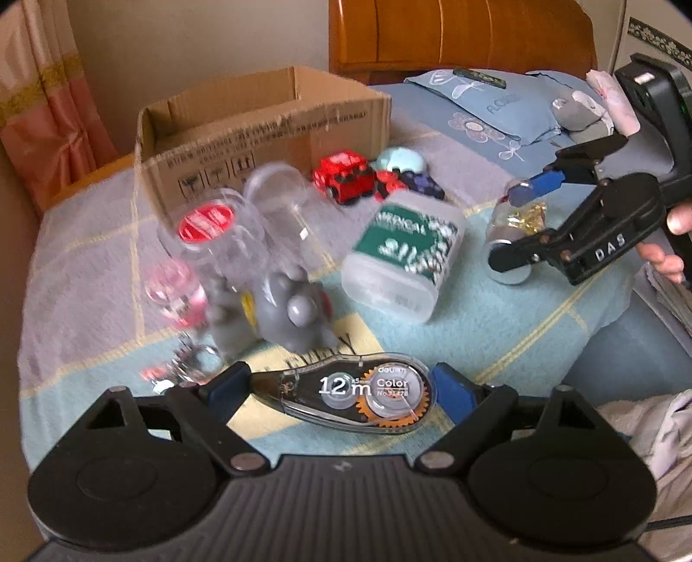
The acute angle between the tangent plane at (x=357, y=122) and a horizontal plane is 87 degrees.
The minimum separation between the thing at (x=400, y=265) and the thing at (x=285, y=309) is 17 mm.
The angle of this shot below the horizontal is 50 degrees.
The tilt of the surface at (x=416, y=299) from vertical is 2 degrees.
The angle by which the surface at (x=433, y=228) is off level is 4 degrees.
